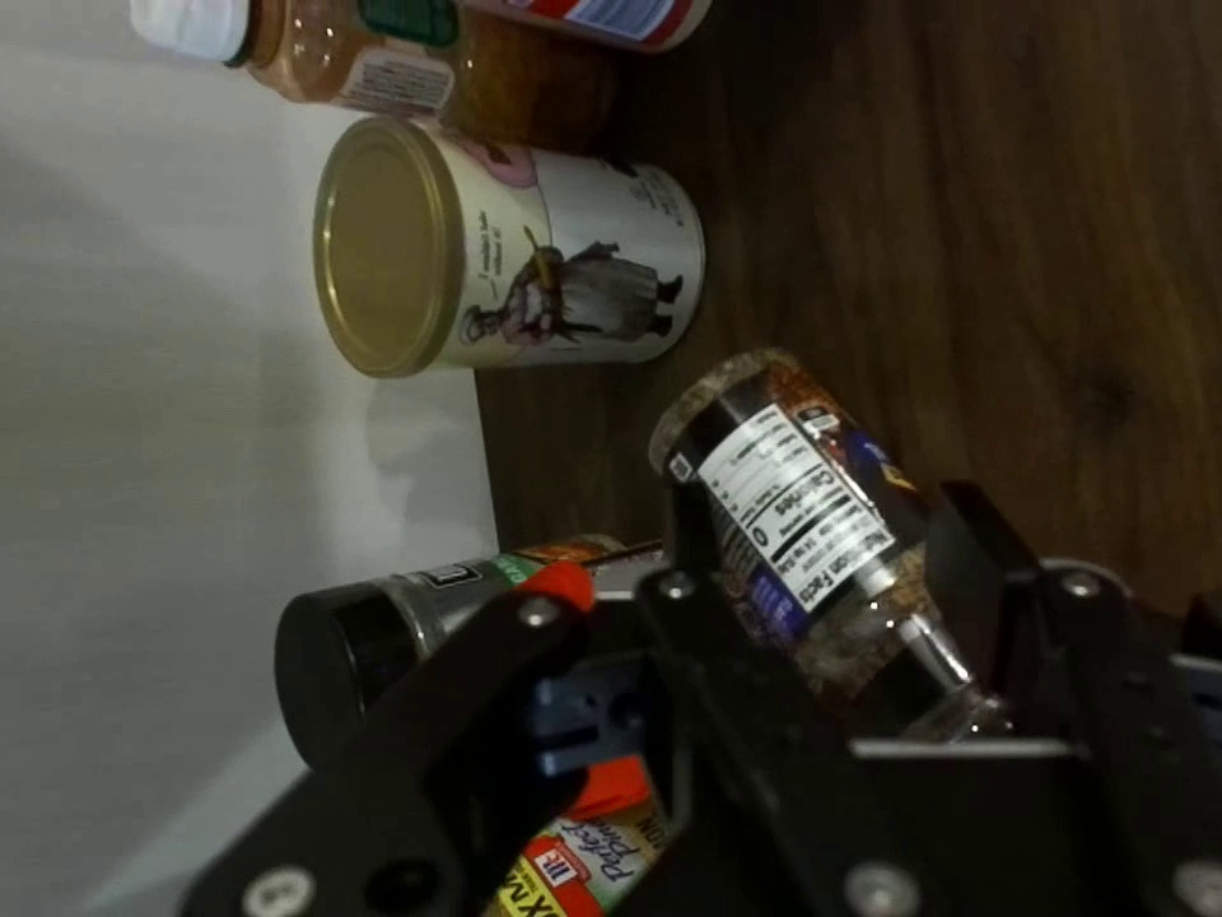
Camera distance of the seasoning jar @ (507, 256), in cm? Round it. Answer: 25 centimetres or so.
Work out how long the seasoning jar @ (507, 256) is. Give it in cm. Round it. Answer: I'd put the seasoning jar @ (507, 256) at 12 centimetres.
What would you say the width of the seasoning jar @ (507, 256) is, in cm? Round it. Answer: Maybe 6 centimetres.
